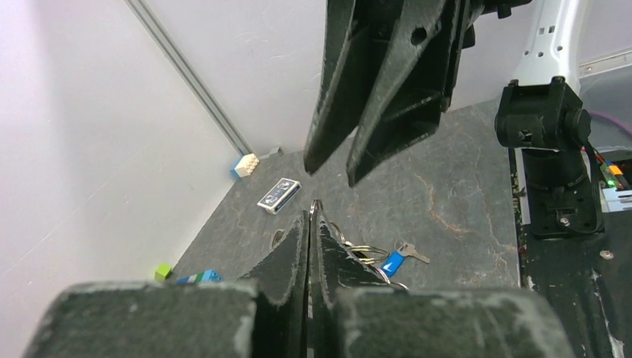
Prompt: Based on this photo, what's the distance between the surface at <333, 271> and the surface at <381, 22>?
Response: 6.3 inches.

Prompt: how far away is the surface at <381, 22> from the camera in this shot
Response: 7.6 inches.

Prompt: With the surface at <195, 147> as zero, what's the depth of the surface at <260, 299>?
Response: -35.7 inches.

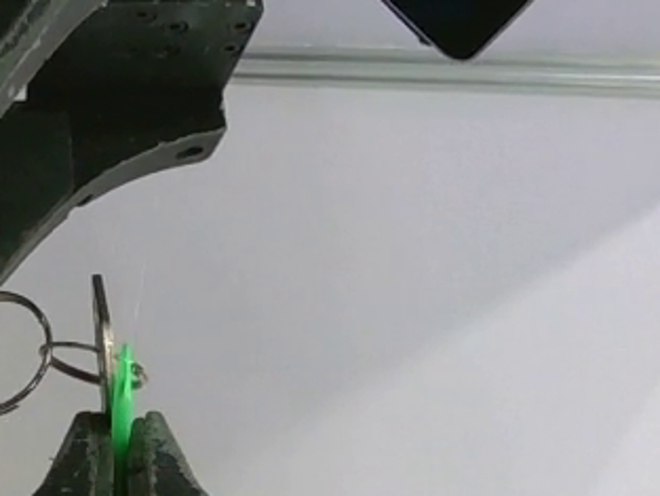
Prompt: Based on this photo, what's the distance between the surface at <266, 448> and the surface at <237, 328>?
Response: 4.7 inches.

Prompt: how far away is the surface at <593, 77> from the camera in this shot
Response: 39.5 inches.

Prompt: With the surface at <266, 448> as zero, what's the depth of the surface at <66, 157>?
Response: -23.5 inches.

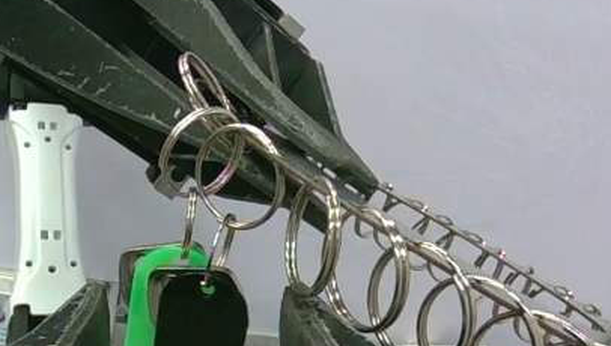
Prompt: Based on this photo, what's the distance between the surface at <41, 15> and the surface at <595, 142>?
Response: 31.4 inches.

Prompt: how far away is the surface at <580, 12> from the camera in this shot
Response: 31.3 inches.

